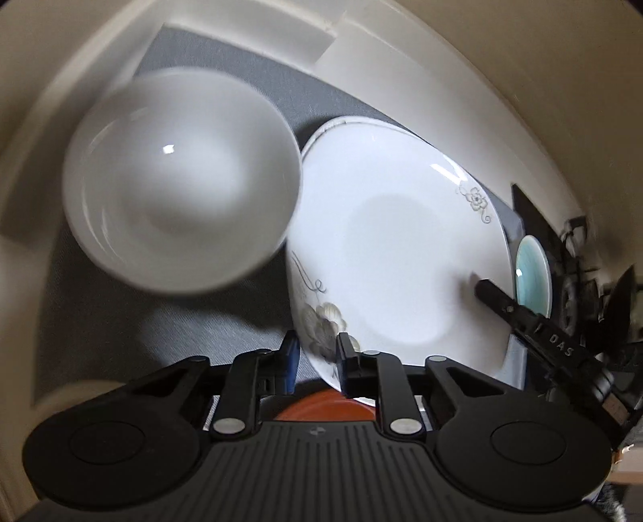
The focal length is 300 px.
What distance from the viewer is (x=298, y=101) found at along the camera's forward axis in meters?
0.223

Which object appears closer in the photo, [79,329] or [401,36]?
[79,329]

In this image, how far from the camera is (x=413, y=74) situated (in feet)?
1.093

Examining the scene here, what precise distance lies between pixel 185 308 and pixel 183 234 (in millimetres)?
45

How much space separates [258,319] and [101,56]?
0.201m

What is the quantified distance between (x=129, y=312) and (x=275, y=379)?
110mm

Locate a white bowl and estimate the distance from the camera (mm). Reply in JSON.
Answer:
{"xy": [181, 181], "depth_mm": 172}

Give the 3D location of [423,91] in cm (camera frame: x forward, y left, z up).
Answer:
(33.3, -14.0, 23.5)

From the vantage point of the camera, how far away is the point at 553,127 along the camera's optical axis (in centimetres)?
35.9

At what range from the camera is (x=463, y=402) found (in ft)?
0.215

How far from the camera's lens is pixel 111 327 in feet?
0.476

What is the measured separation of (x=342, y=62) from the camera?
0.273m

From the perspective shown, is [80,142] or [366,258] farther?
[366,258]

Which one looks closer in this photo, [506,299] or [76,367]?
[76,367]

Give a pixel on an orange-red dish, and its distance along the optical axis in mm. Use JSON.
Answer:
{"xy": [326, 406], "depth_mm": 198}

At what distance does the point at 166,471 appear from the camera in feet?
0.142

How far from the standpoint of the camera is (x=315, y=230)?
192 millimetres

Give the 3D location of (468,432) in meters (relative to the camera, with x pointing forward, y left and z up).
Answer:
(0.055, -0.034, -0.037)

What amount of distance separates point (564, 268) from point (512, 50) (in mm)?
471
